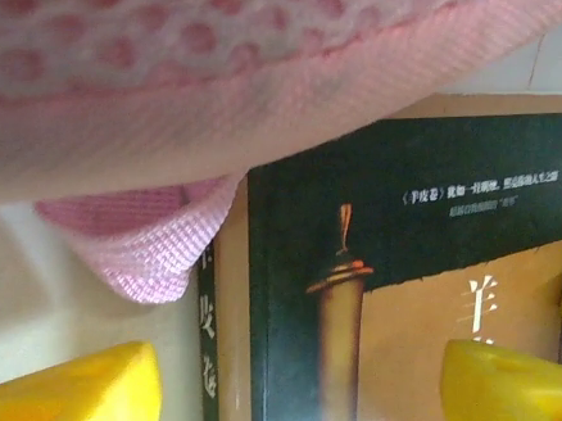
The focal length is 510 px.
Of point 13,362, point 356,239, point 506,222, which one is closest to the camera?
point 13,362

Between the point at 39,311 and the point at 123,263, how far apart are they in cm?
2.1

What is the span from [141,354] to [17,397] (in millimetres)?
19

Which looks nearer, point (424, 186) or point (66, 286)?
point (66, 286)

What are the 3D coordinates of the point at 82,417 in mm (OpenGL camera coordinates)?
(-26, -27, -68)

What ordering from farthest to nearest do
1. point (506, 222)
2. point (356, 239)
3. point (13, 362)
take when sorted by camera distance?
point (506, 222) → point (356, 239) → point (13, 362)

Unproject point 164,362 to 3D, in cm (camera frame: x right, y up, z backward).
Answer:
(-2.4, -3.1, -10.6)

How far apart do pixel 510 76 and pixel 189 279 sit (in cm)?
11.0

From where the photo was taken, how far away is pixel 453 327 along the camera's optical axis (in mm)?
131

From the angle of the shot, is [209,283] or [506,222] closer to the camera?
[209,283]

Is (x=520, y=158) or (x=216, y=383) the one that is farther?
(x=520, y=158)

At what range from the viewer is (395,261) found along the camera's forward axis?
11.7 cm

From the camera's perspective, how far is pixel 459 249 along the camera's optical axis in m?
0.127

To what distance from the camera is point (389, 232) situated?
11.4cm

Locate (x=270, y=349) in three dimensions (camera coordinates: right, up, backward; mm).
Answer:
(-2, -28, -105)

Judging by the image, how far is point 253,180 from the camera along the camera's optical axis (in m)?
0.096

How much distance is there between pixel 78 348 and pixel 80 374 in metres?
0.017

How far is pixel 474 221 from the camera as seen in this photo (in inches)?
5.03

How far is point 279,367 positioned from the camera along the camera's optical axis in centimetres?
10.7

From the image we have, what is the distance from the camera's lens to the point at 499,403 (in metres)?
0.070

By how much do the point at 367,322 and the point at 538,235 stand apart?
6.2cm

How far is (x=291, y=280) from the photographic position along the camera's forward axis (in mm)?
104
